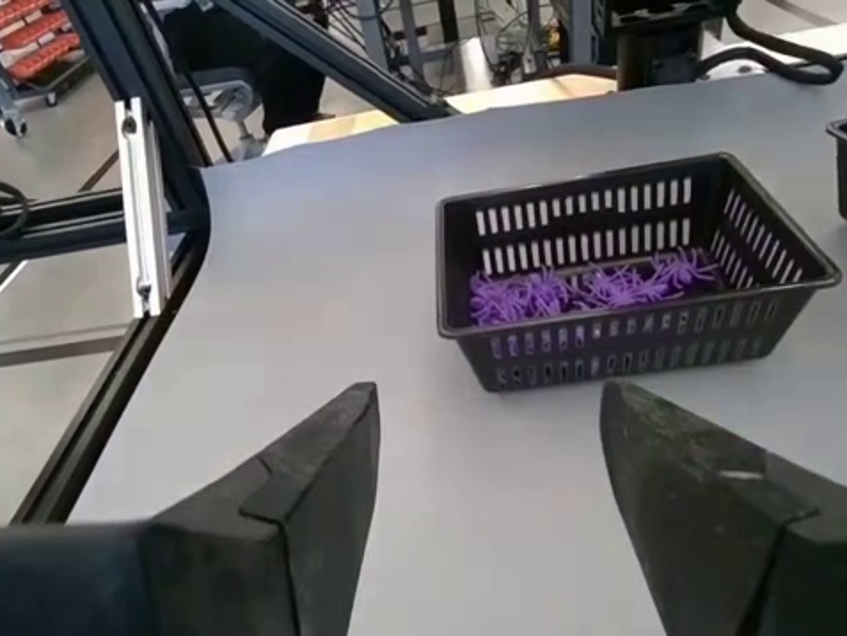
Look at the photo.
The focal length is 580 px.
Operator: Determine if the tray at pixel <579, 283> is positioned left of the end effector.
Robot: No
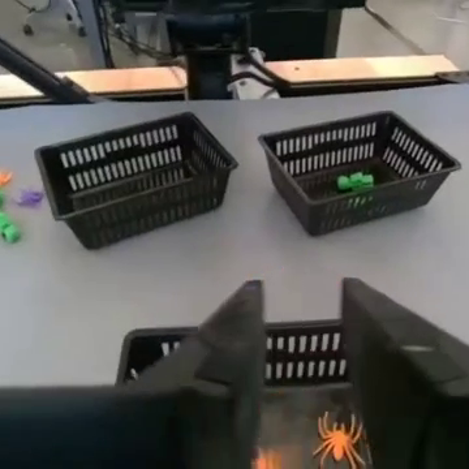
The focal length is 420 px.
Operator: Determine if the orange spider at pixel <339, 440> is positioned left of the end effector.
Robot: No
